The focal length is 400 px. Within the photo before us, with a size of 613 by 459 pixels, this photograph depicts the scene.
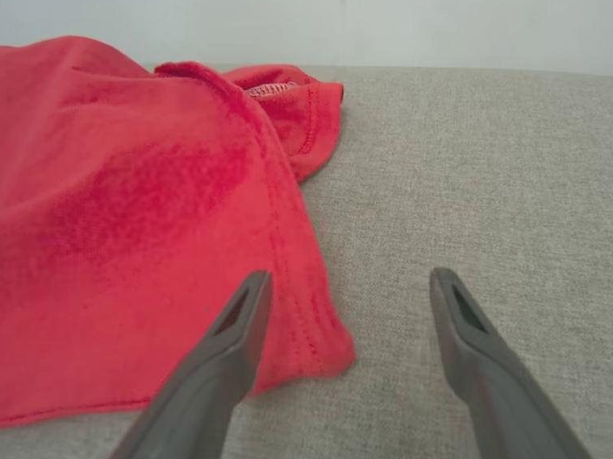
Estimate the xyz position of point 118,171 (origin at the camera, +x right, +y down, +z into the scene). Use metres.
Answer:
(-0.070, -0.021, 0.165)

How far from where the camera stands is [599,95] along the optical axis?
0.22 metres

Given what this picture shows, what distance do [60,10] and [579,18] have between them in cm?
58.5

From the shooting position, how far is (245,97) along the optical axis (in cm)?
18.7

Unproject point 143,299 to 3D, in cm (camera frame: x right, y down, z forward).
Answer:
(-5.6, 2.5, 14.6)

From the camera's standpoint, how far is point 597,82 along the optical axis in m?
0.23

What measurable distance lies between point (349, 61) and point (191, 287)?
0.40 metres

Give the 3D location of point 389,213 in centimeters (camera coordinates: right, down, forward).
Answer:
(3.5, -0.7, 16.7)

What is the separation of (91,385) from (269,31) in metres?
0.44

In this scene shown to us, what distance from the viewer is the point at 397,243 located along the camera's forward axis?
153 mm

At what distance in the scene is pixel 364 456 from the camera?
10.2 cm

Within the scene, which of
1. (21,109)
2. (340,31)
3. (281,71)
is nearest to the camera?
(21,109)

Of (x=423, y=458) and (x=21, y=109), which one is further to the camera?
(x=21, y=109)

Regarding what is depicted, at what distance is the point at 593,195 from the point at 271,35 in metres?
0.41

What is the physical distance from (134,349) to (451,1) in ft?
1.39

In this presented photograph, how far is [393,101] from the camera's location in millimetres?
243

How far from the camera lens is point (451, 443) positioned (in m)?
0.10

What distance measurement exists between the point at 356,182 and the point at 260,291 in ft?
0.32

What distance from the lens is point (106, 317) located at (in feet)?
0.47

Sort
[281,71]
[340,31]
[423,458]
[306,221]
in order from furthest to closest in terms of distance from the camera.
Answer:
[340,31] > [281,71] > [306,221] > [423,458]

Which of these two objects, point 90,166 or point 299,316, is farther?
point 90,166

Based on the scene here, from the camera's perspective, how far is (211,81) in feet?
0.67

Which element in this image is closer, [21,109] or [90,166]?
[90,166]
